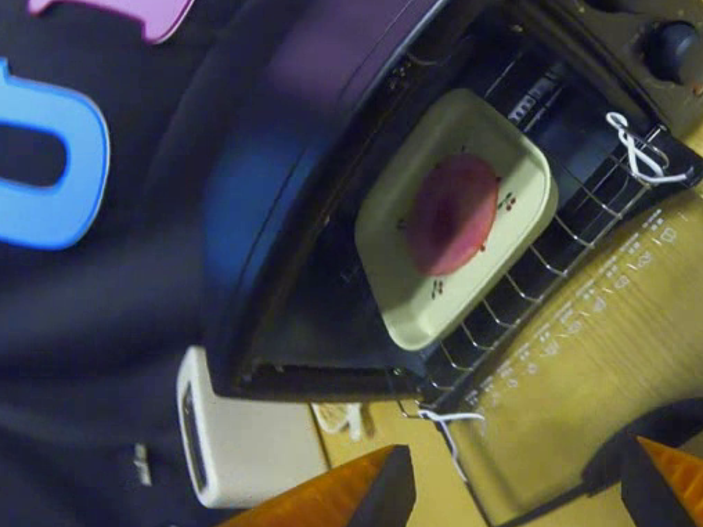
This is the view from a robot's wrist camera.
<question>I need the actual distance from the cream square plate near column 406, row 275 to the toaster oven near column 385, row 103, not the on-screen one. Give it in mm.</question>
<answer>173</answer>
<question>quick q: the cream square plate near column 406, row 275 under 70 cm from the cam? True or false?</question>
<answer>true</answer>
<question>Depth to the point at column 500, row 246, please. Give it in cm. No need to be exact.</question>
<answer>24</answer>
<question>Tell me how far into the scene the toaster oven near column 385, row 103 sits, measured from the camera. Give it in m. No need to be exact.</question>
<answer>0.16</answer>
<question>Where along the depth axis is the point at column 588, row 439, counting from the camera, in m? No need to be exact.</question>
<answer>0.24</answer>
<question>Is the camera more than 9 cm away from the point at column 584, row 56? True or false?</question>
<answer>true</answer>
